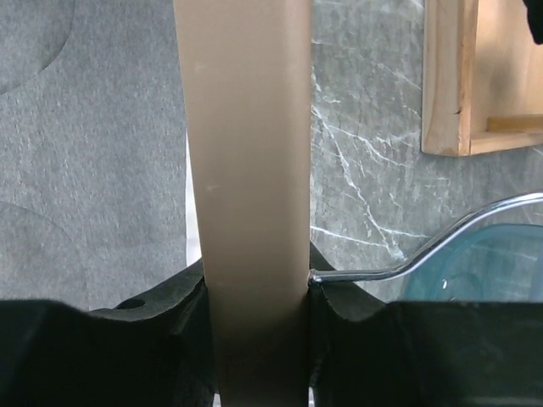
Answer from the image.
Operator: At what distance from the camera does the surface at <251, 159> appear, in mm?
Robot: 76 mm
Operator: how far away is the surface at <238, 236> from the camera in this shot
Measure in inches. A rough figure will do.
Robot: 3 in
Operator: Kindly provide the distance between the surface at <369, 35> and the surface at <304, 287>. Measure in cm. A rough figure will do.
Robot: 32 cm
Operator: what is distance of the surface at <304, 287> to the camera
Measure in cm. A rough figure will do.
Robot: 9 cm
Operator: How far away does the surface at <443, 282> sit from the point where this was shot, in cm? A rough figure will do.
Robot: 45 cm
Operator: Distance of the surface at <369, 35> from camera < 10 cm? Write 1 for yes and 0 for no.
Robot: 0
